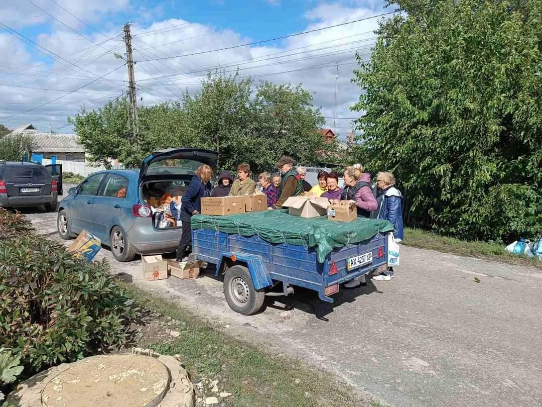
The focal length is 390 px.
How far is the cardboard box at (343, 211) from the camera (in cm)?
489.5
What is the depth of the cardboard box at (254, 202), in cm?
580.5
